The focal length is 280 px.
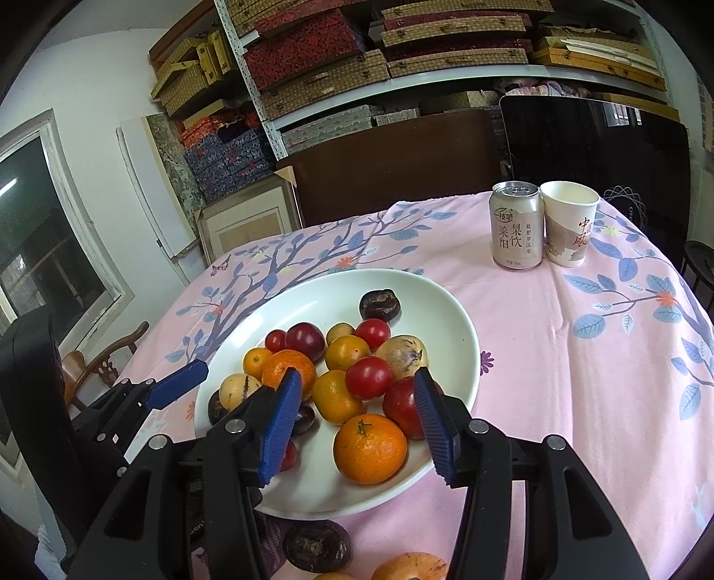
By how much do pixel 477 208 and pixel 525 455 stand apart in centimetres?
42.0

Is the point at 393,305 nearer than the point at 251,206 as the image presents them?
Yes

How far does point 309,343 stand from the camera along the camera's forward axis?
0.240 metres

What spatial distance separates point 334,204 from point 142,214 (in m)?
0.979

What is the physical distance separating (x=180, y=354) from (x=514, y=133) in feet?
3.469

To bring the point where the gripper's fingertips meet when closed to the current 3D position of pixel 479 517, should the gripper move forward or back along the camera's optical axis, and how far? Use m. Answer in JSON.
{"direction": "back", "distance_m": 0.086}

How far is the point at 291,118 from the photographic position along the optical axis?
91.2 cm

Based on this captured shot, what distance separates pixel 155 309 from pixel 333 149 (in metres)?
1.115

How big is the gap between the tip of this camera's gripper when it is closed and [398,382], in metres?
0.046

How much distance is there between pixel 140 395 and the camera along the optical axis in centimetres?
13.1

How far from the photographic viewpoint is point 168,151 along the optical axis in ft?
3.452

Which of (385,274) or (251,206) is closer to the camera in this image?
(385,274)

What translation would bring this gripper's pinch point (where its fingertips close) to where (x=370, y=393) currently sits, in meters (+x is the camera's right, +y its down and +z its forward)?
(0.006, 0.020, 0.039)

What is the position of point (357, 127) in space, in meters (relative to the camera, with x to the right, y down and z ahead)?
(-0.007, -0.699, 0.925)

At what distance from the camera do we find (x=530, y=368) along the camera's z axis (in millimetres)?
182

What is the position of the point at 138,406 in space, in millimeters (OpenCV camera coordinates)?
(-142, 66, 126)

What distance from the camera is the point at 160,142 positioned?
0.987 meters

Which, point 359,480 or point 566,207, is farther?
point 566,207

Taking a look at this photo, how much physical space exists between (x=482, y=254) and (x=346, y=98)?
2.940ft

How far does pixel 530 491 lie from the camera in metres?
0.059

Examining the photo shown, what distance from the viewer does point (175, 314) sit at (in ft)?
1.487

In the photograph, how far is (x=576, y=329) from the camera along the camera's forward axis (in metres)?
0.184

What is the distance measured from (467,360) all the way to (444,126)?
93.8 cm

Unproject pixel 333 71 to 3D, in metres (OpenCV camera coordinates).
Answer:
(-0.095, -0.859, 0.736)

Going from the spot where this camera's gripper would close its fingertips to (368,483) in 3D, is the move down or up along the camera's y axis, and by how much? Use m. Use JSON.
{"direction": "down", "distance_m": 0.069}

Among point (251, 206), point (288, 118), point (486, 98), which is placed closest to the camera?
point (486, 98)

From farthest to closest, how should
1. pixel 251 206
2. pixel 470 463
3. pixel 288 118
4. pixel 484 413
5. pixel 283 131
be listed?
1. pixel 251 206
2. pixel 283 131
3. pixel 288 118
4. pixel 484 413
5. pixel 470 463
